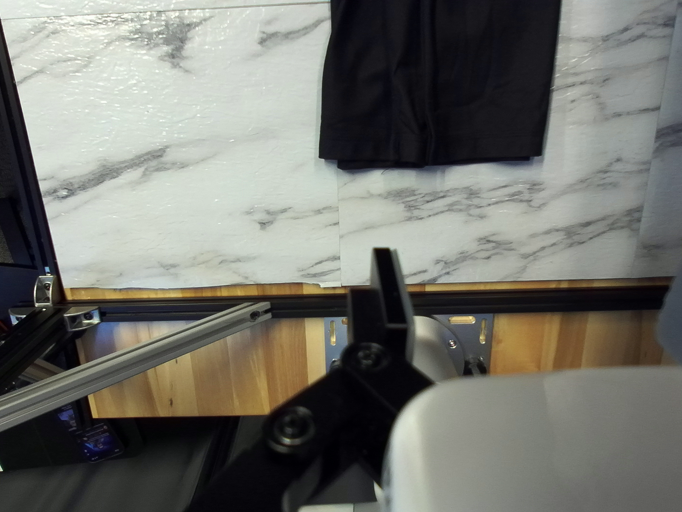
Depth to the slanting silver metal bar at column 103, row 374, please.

432 millimetres

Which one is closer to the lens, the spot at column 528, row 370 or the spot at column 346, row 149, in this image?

The spot at column 346, row 149

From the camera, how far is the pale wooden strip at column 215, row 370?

583 millimetres

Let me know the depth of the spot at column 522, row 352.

575 millimetres

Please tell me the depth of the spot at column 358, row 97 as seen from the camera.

467 millimetres

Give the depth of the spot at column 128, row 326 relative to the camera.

565 millimetres

